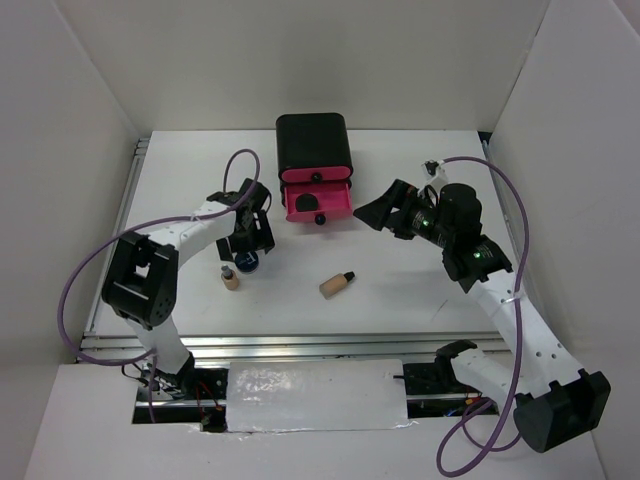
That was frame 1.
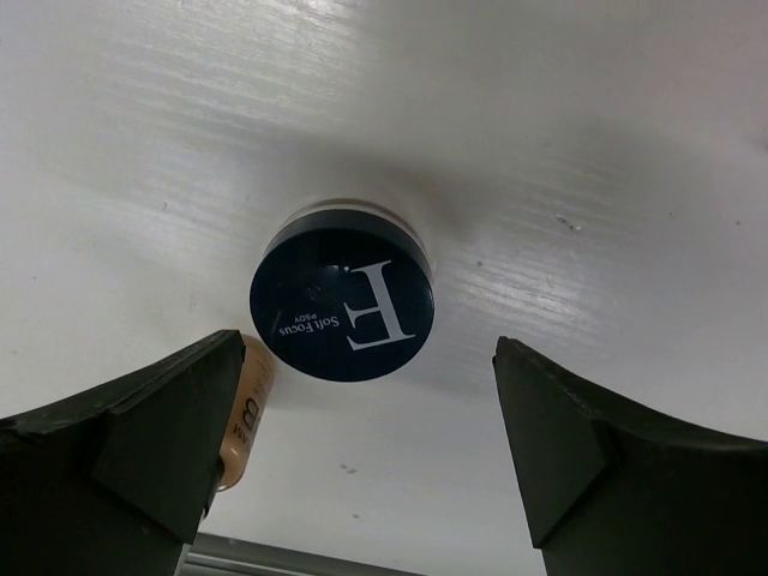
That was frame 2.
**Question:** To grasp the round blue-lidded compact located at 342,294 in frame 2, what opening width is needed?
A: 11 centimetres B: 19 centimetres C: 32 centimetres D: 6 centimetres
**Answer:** D

